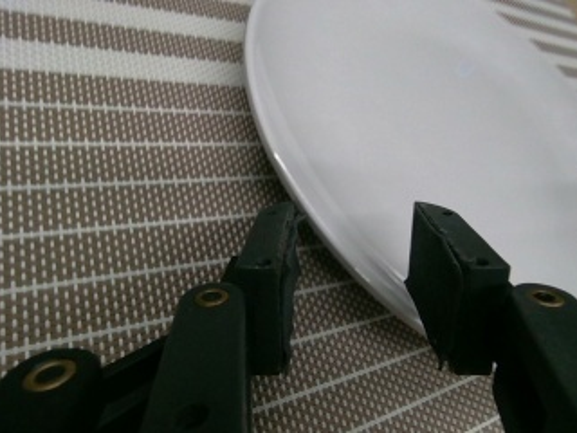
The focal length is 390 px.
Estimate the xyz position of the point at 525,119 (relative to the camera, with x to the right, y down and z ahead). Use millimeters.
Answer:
(124, -51, 194)

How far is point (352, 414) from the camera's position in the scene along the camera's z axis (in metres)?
0.102

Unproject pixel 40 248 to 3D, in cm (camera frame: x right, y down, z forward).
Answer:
(-5.7, 0.7, 9.5)

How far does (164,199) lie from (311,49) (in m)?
0.081

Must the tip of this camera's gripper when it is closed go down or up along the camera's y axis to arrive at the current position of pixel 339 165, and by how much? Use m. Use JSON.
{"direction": "up", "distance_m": 0.024}

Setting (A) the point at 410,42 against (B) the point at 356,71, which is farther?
(A) the point at 410,42

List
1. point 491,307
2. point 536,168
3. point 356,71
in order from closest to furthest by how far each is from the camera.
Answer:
1. point 491,307
2. point 356,71
3. point 536,168

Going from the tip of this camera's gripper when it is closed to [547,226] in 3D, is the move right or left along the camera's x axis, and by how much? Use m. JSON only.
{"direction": "right", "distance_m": 0.094}

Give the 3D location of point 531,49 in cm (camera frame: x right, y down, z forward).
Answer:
(13.9, -9.6, 21.2)

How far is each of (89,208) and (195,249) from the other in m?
0.028

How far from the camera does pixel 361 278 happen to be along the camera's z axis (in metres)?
0.092

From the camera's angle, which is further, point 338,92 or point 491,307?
point 338,92

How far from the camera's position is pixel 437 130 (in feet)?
0.539

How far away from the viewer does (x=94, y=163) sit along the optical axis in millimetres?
108

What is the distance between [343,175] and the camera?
0.121 m

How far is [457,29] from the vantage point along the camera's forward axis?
201 millimetres

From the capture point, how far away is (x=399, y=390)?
0.109m

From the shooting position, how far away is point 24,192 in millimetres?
99

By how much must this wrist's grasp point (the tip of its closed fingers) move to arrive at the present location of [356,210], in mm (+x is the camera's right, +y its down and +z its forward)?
(0, -9, 2)

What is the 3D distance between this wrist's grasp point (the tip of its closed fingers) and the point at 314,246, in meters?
0.013

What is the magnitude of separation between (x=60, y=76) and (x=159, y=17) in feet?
0.141

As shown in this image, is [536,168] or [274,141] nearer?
[274,141]

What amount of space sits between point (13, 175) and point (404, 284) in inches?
3.87

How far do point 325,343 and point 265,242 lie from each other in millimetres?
45

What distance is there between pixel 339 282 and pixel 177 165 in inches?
2.32

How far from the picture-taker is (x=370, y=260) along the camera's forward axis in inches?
3.75

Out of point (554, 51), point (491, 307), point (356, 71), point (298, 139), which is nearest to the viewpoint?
point (491, 307)
